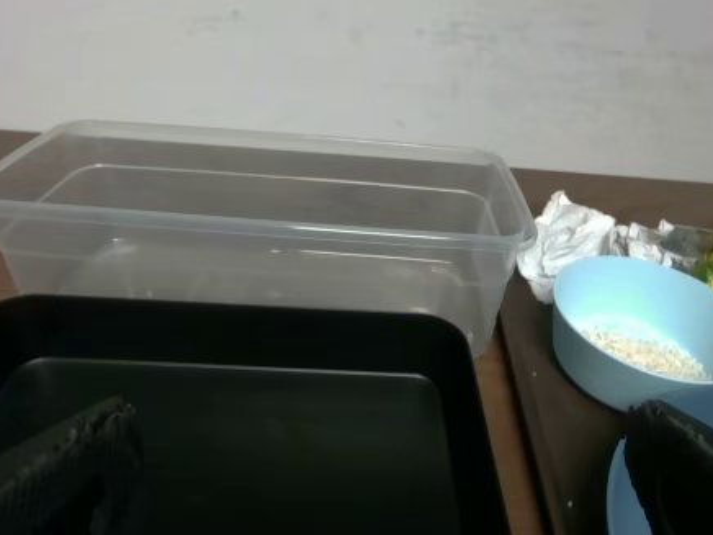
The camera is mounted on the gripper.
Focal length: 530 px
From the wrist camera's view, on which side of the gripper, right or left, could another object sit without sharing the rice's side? left
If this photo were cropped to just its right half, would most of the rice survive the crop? yes
